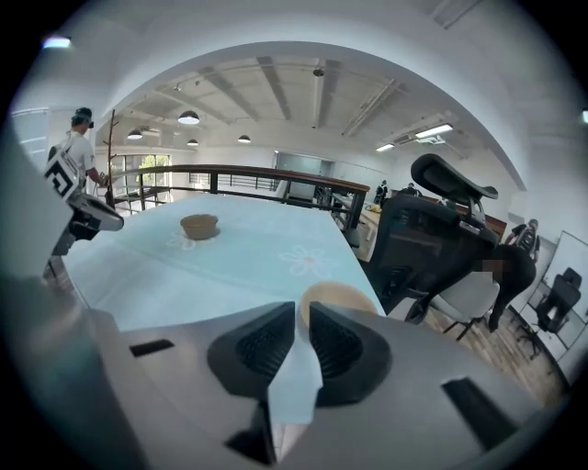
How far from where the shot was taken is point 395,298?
49.8 cm

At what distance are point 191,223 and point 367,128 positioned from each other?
621.5 centimetres

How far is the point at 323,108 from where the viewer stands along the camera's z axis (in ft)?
12.479

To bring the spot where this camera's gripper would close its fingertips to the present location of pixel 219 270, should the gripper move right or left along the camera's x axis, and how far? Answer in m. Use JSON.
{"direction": "left", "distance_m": 0.171}

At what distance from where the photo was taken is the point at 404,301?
46.9 centimetres

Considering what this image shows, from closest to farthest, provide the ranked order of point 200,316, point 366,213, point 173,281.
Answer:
point 200,316, point 173,281, point 366,213

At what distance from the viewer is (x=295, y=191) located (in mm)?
6786

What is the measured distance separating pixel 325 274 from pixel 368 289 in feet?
0.356

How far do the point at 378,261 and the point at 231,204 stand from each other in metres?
0.834

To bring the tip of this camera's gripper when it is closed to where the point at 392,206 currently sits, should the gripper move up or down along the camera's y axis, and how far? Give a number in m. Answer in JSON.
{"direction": "up", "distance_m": 0.135}

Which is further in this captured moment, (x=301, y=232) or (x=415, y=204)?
(x=301, y=232)

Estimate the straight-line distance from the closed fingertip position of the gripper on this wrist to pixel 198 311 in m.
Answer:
0.186

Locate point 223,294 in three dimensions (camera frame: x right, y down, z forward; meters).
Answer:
(-0.138, 0.111, 0.223)

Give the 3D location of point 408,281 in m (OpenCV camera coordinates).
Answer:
(0.443, 0.196, 0.464)

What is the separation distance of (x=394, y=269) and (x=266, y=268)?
481 mm

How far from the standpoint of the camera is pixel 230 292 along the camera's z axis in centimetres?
23.1

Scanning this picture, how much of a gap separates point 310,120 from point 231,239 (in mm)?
6444

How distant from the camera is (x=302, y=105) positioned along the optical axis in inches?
151.32

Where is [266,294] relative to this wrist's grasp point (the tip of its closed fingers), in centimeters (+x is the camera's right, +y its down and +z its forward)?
(-5.4, 6.2, 13.9)

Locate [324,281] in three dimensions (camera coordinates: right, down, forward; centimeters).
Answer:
(5.7, 10.9, 30.2)

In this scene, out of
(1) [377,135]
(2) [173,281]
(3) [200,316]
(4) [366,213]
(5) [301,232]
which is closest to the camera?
(3) [200,316]

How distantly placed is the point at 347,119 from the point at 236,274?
614.8 cm

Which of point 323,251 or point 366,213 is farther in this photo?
point 366,213

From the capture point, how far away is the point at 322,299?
20.8cm

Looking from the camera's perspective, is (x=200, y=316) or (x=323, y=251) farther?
(x=323, y=251)

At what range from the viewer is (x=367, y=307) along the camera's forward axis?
0.187 m

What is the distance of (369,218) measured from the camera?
3.793ft
